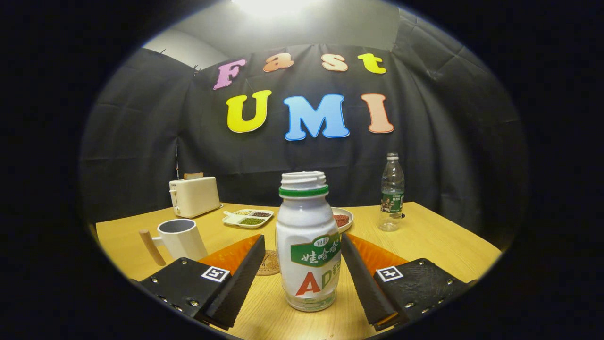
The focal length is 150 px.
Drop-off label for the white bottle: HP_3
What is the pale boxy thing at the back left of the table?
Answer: A toaster
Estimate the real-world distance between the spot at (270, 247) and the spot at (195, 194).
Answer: Approximately 46.5 centimetres.
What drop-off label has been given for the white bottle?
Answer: The white bottle's drop-off label is HP_3.
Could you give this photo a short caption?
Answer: Gripper reaching for a bottle under a Fast UMI sign
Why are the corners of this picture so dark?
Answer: Round fisheye lens vignetting
